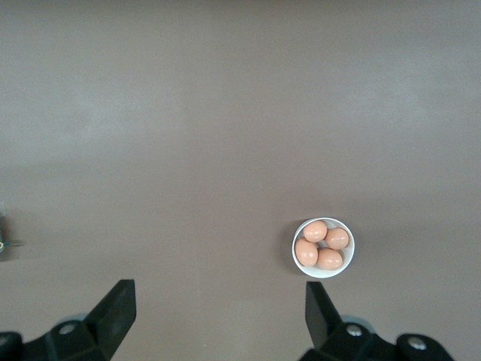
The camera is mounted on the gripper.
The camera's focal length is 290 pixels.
(1) Compute the distance from the fingertips to the egg at 306,250. In cm, please.
Solution: I'd put it at 41.0 cm.
(2) What distance is the white bowl at 313,271 from the camera at? In cm, please.
Solution: It's roughly 55.6 cm from the lens.
(3) Is the white bowl at 313,271 on the gripper's right or left side?
Solution: It's right for the white bowl at 313,271.
